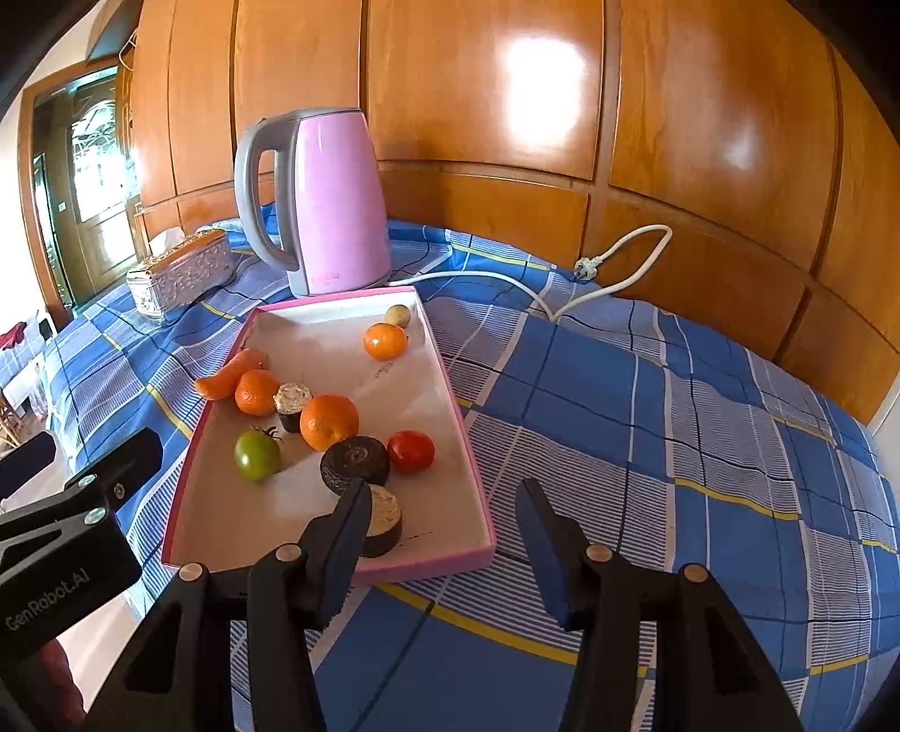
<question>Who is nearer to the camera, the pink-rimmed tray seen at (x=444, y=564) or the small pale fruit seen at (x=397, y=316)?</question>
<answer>the pink-rimmed tray</answer>
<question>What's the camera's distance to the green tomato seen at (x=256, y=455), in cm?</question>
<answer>19.3 cm</answer>
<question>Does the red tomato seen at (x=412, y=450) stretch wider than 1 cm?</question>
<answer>yes</answer>
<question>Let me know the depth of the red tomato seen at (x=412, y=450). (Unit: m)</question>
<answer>0.208 m</answer>
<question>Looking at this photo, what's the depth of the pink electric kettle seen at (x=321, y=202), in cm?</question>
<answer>32.0 cm</answer>
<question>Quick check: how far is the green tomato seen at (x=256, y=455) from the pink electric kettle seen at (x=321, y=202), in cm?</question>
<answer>27.8 cm</answer>
